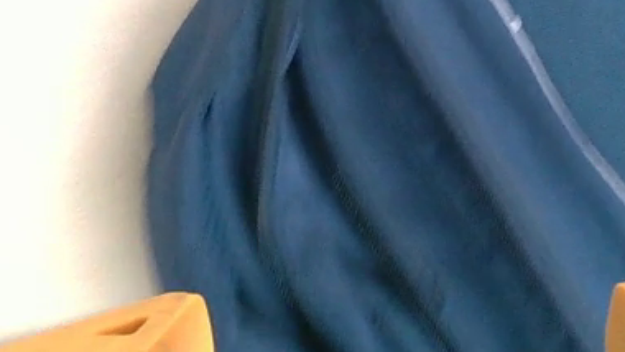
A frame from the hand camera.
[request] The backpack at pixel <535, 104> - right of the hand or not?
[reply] Yes
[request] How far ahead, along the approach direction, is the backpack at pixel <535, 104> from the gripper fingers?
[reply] 4.8 in
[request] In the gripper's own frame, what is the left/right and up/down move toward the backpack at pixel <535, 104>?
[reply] Right: 1.6 in, down: 1.1 in
